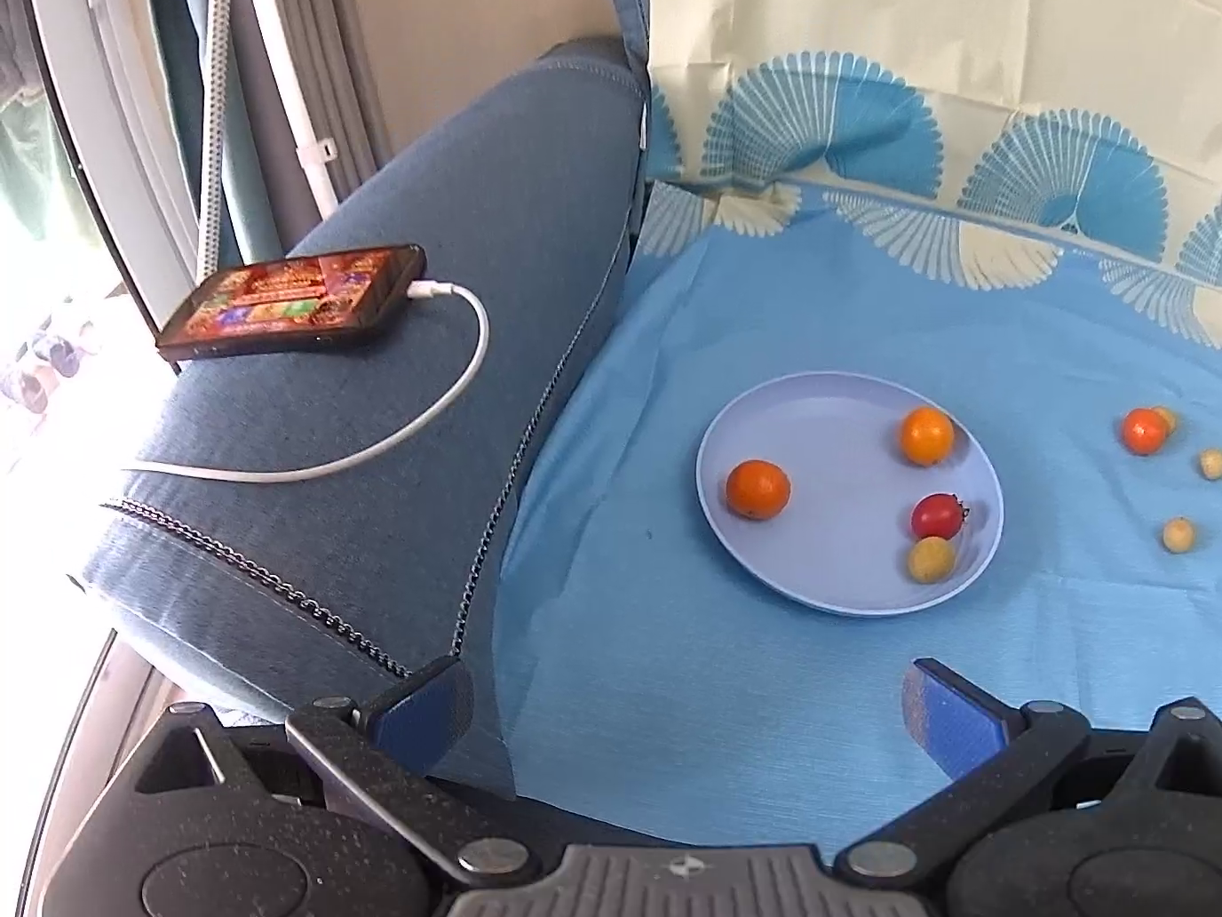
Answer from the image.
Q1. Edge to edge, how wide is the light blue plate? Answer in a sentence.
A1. The real-world width of the light blue plate is close to 19.3 cm.

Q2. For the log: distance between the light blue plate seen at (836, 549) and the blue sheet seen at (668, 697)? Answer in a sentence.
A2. Taking depth into account, the light blue plate seen at (836, 549) and the blue sheet seen at (668, 697) are 13.3 cm apart.

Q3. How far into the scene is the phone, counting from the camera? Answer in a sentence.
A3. Along the camera's viewing axis, the phone is 27.9 cm out.

